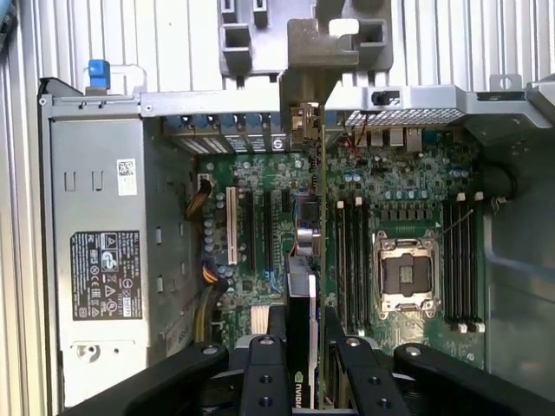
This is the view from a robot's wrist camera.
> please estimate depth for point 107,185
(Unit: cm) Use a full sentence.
The distance between the lens and point 107,185 is 24.4 centimetres.
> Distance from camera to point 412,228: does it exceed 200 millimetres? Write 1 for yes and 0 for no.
1
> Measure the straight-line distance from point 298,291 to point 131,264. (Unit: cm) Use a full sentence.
Between point 298,291 and point 131,264, the distance is 15.7 centimetres.
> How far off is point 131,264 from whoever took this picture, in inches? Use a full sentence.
The distance between the lens and point 131,264 is 9.7 inches.
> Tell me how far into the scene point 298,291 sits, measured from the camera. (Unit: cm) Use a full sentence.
In camera coordinates, point 298,291 has a depth of 13.7 centimetres.
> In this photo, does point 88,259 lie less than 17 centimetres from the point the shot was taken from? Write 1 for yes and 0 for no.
0
